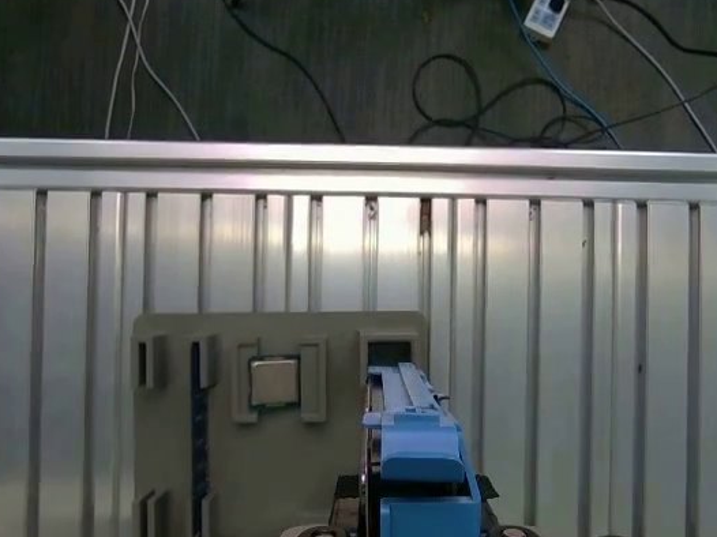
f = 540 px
### I need to know: is the grey holder located at (188, 370) over 0.2 m from the camera?
Yes.

### how much farther is point (652, 356) compared to point (357, 500)
0.251 m.

### Which of the slatted desk located at (623, 370) and point (345, 134) is at the front, depth-wise?
The slatted desk located at (623, 370).

### Give the depth of point (499, 278) relative to the camera.
0.394 m.

### Distance, the slatted desk located at (623, 370) to the grey holder located at (188, 370)?
0.314 m.

